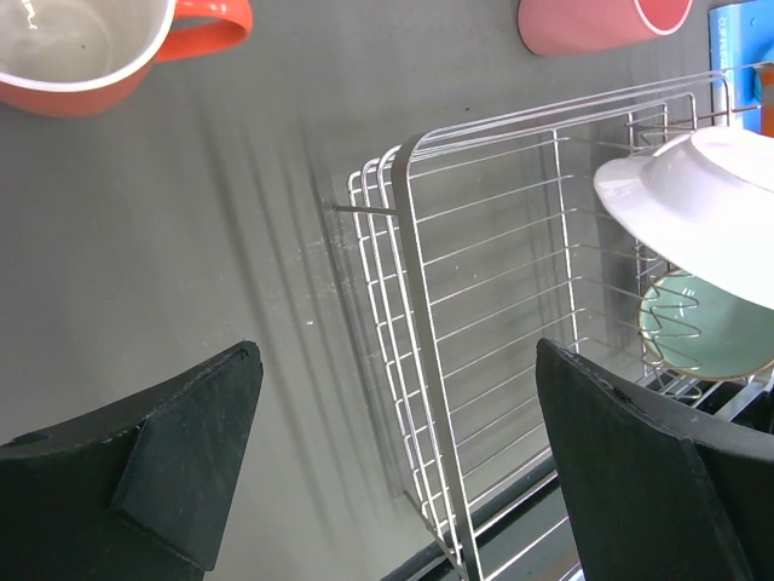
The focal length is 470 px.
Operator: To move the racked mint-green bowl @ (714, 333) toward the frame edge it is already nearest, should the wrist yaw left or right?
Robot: left
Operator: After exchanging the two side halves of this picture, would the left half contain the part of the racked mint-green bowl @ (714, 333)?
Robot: yes
